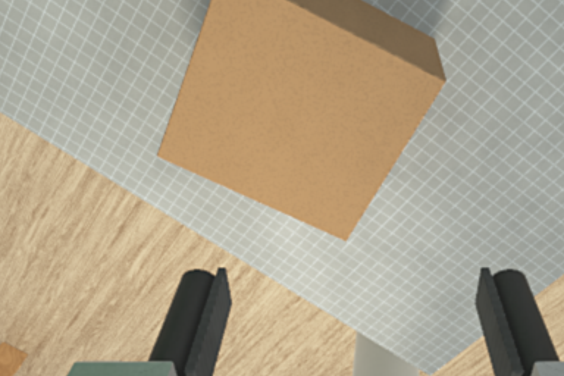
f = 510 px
Input: Where do I need to move, side to side and up and down, to be pointing at the spot at (x=360, y=21)?
Output: right 0.4 centimeters, up 2.8 centimeters
Input: In gripper-forward terms, how far away is the box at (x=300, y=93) from the tips?
Output: about 13.1 centimeters
Input: How much further along its pointing direction must the tool tip go to reach the level of the spot at (x=360, y=21)?
Output: about 15.9 centimeters
Input: Compute the distance along the gripper's forward axis from the finger tips to the spot at (x=112, y=82).
Output: about 22.2 centimeters
Input: How far is the spot at (x=479, y=152) in front of your fingers, counting only the direction they point?
Output: about 20.1 centimeters
Input: Relative to the hand, does the box fall on the left or right?
Output: left
Input: Which way, and how far, should the hand shift sideways to be centered on the spot at (x=112, y=82)?
Output: left 16.6 centimeters
